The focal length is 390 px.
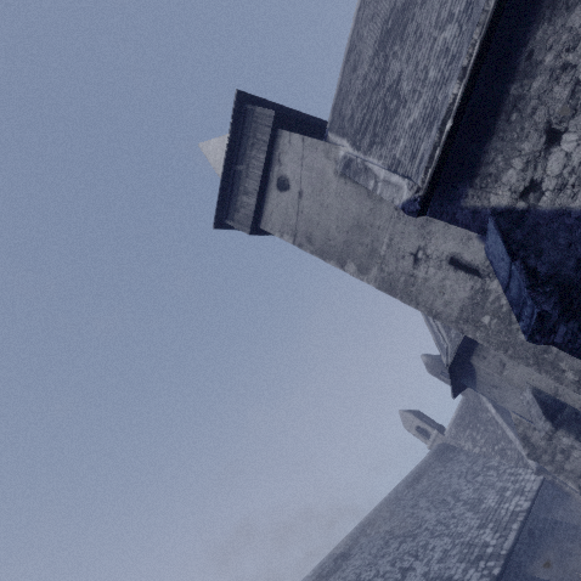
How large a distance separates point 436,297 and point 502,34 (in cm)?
510

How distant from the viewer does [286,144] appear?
38.5 ft

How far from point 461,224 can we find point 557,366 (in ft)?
12.4

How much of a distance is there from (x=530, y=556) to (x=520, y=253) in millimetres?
16747

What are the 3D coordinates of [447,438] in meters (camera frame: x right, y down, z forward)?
(12.44, 11.64, 29.68)

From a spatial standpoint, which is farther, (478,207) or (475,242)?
(475,242)

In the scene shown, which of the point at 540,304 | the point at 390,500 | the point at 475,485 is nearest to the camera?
the point at 540,304

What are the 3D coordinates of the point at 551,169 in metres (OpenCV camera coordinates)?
(3.48, -1.60, 5.13)

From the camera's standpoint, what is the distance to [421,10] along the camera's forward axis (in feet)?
24.2

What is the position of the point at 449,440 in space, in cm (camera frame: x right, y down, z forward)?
(1243, 1173, 2942)

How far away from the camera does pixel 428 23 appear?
7.00 meters

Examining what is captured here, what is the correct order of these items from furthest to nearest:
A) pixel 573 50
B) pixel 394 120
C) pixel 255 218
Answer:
pixel 255 218 > pixel 394 120 > pixel 573 50

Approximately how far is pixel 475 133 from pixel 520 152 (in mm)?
720

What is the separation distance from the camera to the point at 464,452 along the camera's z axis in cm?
2647

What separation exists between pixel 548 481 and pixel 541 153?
2111cm

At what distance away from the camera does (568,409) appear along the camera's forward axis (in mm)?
10645

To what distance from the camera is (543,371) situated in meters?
7.47

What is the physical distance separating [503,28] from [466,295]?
4888 mm

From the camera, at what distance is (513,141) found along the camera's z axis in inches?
213

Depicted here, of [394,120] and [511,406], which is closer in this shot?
[394,120]

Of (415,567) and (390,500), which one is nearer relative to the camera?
(415,567)

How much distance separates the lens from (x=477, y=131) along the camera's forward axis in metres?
5.72

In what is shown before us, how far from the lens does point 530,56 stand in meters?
5.17
